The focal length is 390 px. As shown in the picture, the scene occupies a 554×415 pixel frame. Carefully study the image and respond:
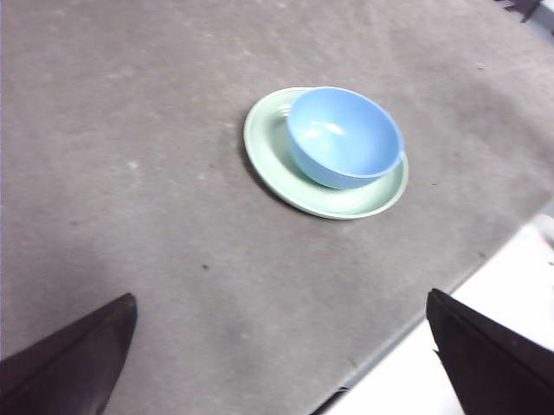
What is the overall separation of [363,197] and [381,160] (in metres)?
0.05

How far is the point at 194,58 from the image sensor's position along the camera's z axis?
52.7cm

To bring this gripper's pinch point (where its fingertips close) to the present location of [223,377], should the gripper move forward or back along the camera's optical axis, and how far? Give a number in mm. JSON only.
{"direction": "forward", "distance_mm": 195}

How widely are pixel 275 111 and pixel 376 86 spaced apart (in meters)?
0.20

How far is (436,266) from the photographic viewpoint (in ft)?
1.44

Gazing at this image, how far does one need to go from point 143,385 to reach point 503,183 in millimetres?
511

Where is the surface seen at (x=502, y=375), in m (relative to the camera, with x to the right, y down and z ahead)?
(0.047, 0.036, 0.086)

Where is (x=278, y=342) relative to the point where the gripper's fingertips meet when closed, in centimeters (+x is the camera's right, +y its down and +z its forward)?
(-0.5, 8.9, 22.1)

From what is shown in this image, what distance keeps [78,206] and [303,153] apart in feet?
0.73

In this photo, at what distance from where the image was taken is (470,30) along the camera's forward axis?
79.6 cm

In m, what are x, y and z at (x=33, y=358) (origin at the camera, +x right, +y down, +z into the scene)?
(-0.053, 0.032, 0.084)

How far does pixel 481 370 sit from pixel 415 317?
0.32 meters

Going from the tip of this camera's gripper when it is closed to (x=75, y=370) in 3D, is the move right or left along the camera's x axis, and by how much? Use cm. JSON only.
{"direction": "left", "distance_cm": 4.9}

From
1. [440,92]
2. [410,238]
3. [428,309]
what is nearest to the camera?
[428,309]

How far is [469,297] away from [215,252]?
0.28 meters

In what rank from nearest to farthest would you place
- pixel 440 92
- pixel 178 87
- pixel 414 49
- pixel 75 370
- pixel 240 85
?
pixel 75 370
pixel 178 87
pixel 240 85
pixel 440 92
pixel 414 49

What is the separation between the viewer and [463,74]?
2.264 feet

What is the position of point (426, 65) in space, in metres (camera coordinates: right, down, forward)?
(0.245, -0.245, 0.677)

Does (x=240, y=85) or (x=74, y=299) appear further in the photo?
(x=240, y=85)

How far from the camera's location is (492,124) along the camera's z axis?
62.6 centimetres

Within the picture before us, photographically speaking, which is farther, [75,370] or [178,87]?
[178,87]

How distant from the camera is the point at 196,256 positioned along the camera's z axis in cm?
36.7

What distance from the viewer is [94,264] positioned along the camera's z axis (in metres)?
0.34

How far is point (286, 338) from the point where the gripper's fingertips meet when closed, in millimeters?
241

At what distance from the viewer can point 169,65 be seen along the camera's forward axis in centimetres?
50.6

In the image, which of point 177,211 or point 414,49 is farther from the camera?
point 414,49

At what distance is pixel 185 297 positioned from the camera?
1.130ft
